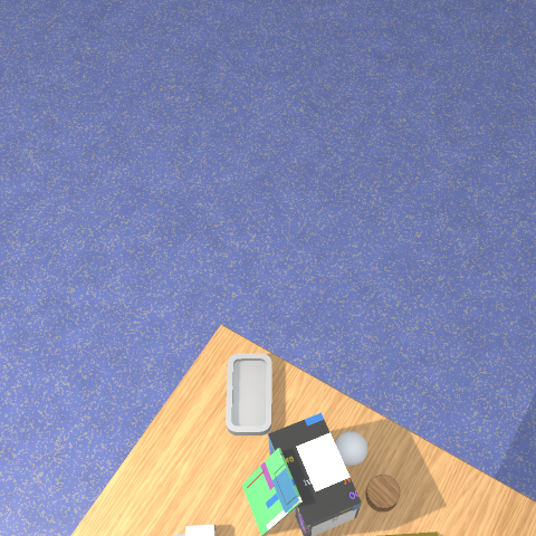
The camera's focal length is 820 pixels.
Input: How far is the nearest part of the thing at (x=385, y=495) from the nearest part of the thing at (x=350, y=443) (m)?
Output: 0.025
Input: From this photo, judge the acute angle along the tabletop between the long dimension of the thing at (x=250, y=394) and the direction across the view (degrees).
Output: 89
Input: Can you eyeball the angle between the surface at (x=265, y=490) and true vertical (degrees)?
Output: 28
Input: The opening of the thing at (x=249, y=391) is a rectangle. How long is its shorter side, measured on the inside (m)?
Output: 0.045
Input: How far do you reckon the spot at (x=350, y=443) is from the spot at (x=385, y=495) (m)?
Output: 0.076
